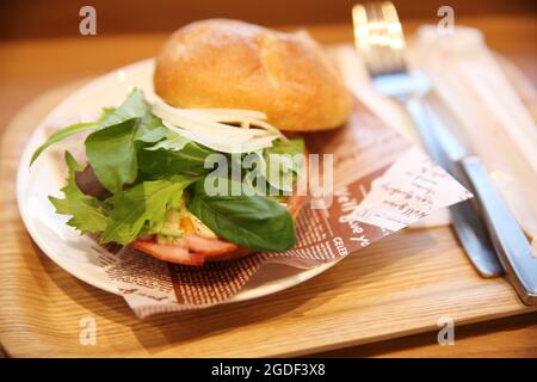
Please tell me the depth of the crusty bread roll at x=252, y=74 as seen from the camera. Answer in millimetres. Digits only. 494
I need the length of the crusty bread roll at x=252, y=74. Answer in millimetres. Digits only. 114
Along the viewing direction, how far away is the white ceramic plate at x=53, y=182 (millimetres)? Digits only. 484
